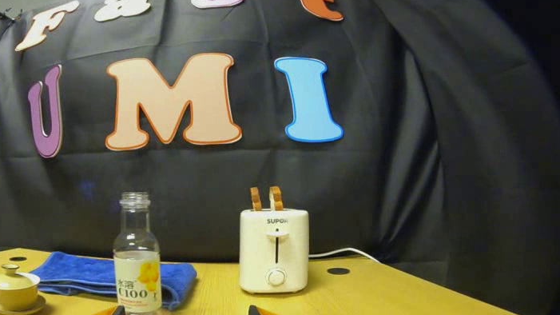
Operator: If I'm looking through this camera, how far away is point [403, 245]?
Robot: Approx. 0.685 metres
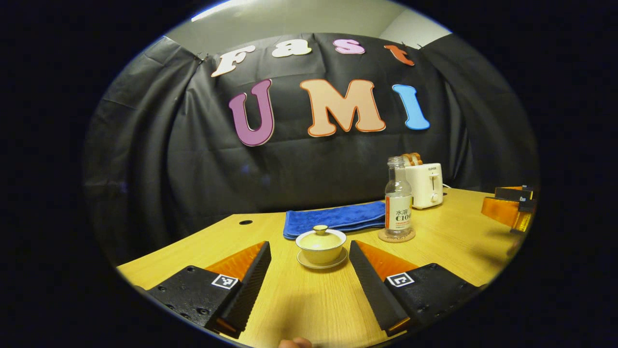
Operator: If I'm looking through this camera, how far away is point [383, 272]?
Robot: Approx. 0.077 metres
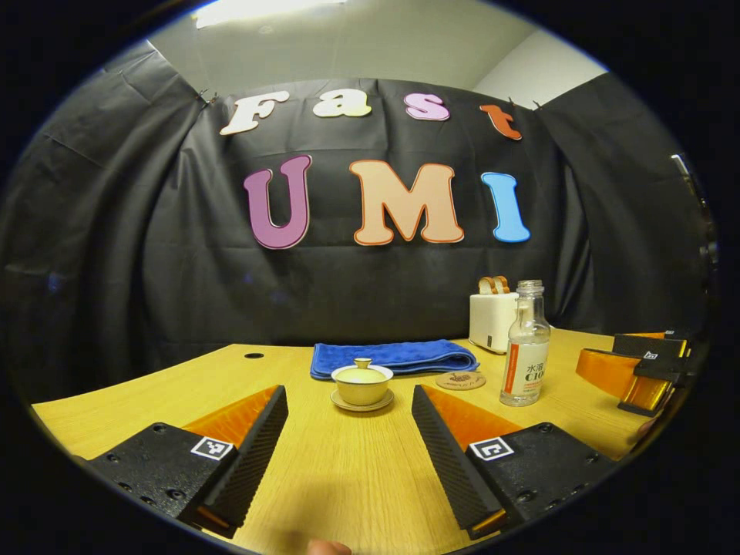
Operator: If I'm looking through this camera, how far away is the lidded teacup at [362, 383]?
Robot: Approx. 0.283 metres
